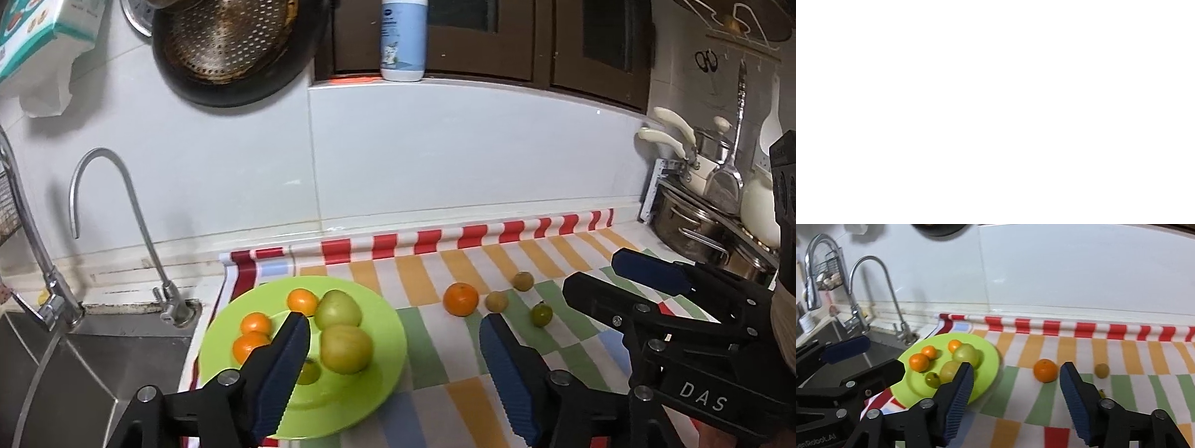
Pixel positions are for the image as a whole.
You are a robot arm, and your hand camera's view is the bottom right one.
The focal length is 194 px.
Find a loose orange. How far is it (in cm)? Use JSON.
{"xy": [1046, 371], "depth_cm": 30.4}
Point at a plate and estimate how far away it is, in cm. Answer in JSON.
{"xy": [989, 374], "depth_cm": 31.8}
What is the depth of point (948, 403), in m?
0.077
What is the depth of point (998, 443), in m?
0.219
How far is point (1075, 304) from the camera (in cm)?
40.8
